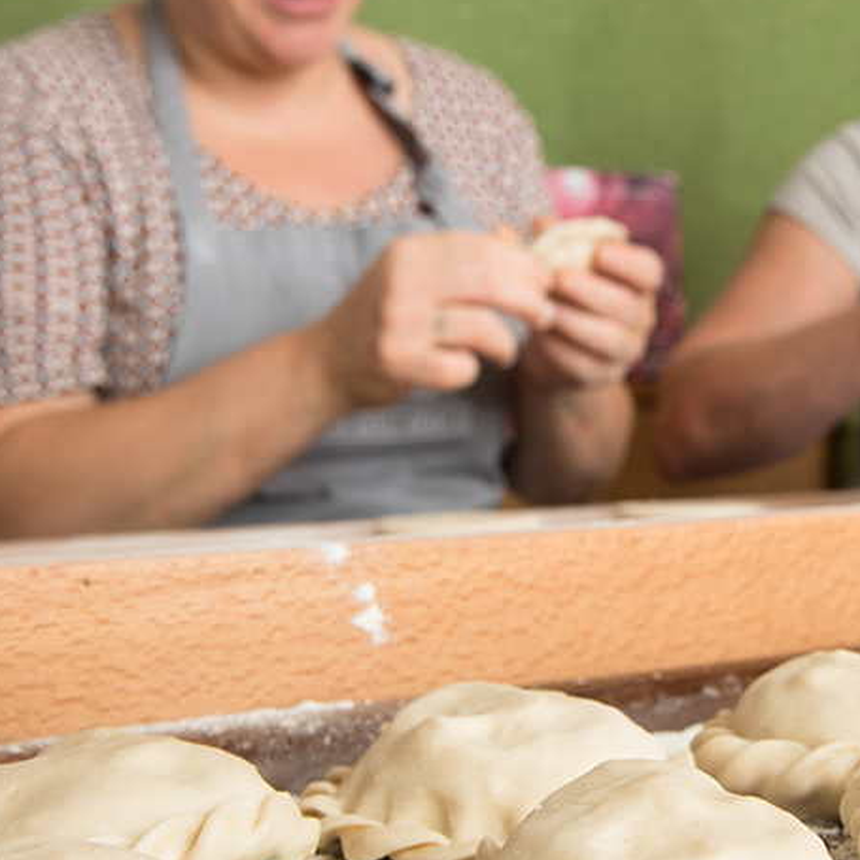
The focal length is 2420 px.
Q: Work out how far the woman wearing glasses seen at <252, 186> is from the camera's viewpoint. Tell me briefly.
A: Around 1.83 m.
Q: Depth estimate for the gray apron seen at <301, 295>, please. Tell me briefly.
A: Somewhere near 1.82 m.
